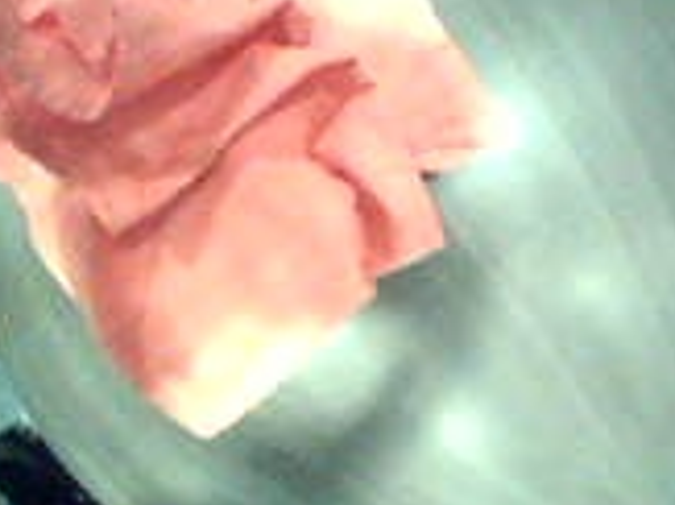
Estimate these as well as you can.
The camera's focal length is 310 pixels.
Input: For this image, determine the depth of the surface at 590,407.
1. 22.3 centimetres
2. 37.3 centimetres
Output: 1. 22.3 centimetres
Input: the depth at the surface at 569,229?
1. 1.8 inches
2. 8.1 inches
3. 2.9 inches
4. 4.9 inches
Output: 2. 8.1 inches
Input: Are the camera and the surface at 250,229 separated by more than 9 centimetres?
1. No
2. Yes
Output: 2. Yes
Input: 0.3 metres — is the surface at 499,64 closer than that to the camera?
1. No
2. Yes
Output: 2. Yes
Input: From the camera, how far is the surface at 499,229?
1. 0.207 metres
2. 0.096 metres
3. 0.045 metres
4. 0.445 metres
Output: 1. 0.207 metres
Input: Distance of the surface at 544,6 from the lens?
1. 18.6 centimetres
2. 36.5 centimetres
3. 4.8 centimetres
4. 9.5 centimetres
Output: 1. 18.6 centimetres
